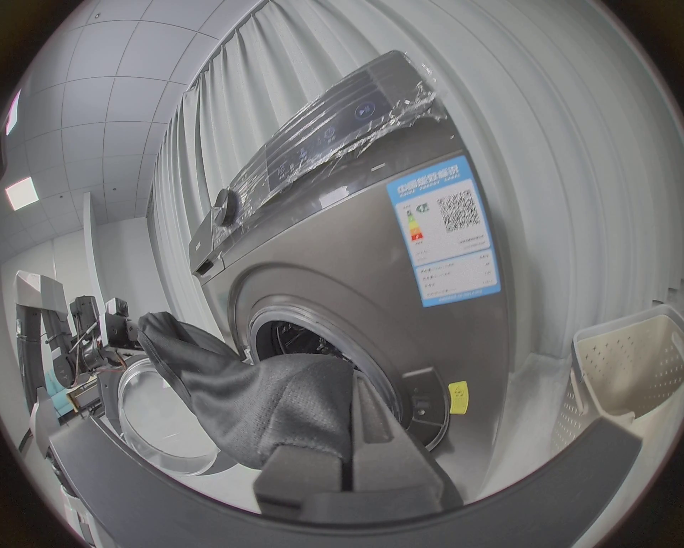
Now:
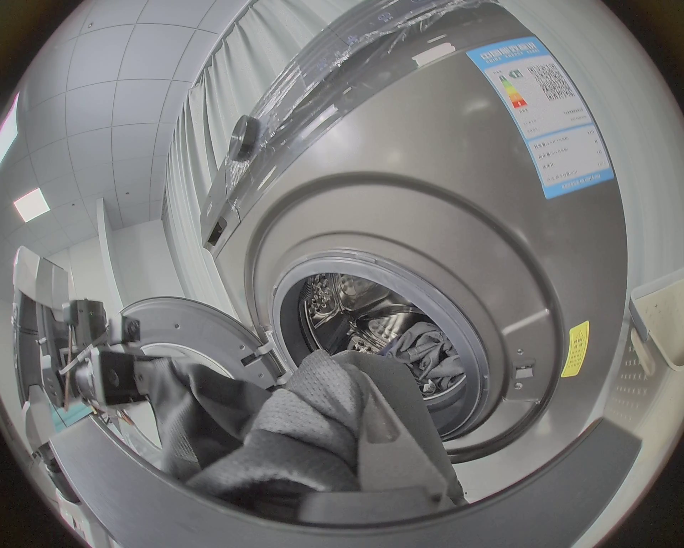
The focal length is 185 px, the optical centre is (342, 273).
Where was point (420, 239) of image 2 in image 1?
[345, 313]
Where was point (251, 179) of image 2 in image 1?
[232, 242]
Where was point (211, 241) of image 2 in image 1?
[199, 271]
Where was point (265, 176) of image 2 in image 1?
[242, 245]
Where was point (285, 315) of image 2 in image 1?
[260, 342]
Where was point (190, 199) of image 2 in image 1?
[177, 207]
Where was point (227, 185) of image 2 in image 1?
[214, 237]
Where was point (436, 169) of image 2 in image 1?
[352, 276]
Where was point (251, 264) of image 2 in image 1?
[234, 300]
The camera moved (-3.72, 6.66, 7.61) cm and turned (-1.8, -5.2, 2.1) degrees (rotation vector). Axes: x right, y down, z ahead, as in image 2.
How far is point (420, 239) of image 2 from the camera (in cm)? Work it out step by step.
Same point in image 1: (345, 313)
Lens distortion: small
Corrected for the turn = (345, 313) rotated by (1.8, 5.2, -2.1) degrees = (363, 307)
Shift in y = 307 - 239 = 68 px
Pixels from centre = 307 - 273 = 34 px
Depth = (focal length * move down - pixels from centre * move ahead) / shift = (185 * 6.66 - 34 * 7.61) / 68 = (1232.1 - 258.74) / 68 = 973.36 / 68 = 14.3 cm
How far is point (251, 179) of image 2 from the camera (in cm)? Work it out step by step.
Same point in image 1: (232, 242)
Lens distortion: too large to triangulate
Depth by eye: about 20.5 cm
